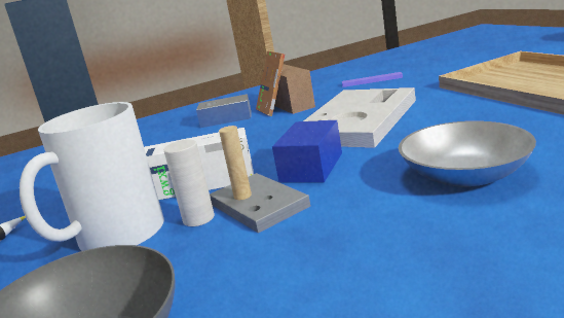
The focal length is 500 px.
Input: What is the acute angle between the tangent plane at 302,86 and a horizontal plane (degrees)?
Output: 90°
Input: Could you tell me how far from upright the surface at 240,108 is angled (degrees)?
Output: 0°
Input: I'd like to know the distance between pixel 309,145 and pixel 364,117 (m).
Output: 0.155 m
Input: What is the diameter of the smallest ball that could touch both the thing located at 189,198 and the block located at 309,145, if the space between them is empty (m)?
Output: 0.074 m
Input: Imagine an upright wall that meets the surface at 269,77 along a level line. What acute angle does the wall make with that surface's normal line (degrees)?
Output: 66°
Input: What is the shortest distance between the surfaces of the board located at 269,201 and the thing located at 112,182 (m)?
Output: 0.045 m
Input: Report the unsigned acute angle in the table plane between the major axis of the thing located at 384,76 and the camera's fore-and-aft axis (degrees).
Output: 82°
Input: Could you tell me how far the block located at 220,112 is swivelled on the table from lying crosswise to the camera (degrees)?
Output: 3°
